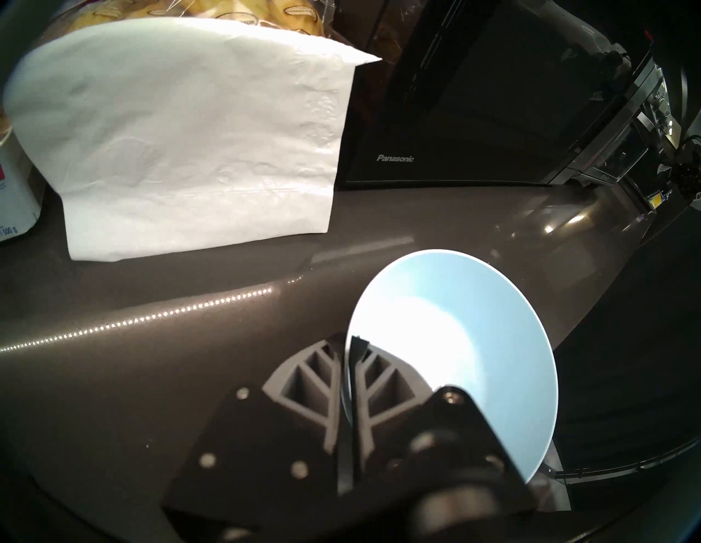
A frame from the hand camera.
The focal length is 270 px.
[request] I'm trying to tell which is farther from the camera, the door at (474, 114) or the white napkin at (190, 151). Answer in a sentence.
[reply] I'd go with the door.
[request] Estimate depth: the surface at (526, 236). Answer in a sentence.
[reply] The depth is 31.7 centimetres.
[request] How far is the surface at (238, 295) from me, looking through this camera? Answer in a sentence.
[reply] The surface at (238, 295) sits about 15.3 centimetres away.
